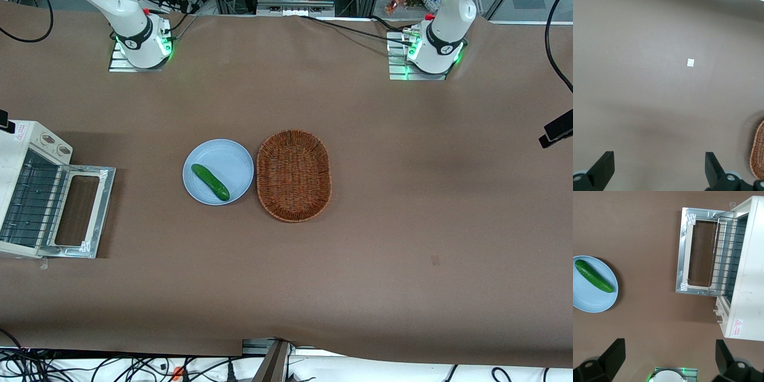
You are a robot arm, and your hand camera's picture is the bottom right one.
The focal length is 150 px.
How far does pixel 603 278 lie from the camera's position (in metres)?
0.600

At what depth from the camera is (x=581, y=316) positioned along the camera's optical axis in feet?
2.235

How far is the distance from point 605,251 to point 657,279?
0.214 meters

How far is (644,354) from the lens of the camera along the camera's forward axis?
0.711 metres

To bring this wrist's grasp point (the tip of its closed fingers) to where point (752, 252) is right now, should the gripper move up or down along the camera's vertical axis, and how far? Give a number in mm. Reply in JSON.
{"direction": "up", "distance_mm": 132}

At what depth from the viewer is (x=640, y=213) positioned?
53.2 cm

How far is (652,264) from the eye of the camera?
58.3 centimetres

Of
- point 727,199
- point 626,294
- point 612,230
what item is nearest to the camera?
point 727,199

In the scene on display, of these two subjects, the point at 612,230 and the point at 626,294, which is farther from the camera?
the point at 626,294

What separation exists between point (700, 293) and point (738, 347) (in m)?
0.328

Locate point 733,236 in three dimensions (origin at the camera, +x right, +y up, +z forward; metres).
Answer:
(0.199, 0.155, 0.452)

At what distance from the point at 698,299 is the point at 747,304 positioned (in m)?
0.248

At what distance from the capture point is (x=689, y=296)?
60.7cm

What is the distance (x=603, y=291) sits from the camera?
62.7 cm

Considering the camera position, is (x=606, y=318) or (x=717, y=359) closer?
(x=717, y=359)

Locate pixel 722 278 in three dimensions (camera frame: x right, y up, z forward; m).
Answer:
(0.187, 0.029, 0.522)

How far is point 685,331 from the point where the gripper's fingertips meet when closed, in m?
0.525

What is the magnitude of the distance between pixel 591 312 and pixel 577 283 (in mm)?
135

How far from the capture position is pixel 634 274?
1.969ft

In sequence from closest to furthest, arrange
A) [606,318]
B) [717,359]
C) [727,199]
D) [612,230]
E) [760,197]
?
[717,359] < [760,197] < [727,199] < [612,230] < [606,318]

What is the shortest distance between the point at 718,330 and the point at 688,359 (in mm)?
198

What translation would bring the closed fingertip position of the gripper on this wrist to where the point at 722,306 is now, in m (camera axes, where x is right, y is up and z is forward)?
(0.166, -0.009, 0.314)

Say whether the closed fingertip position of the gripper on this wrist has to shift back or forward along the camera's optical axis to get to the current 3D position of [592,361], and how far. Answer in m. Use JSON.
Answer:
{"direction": "back", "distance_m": 0.052}

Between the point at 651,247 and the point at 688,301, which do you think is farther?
the point at 688,301

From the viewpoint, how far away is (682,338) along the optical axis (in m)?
0.667

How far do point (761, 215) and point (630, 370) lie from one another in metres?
0.801

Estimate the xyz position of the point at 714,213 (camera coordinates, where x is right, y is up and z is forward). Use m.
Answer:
(0.145, 0.227, 0.465)
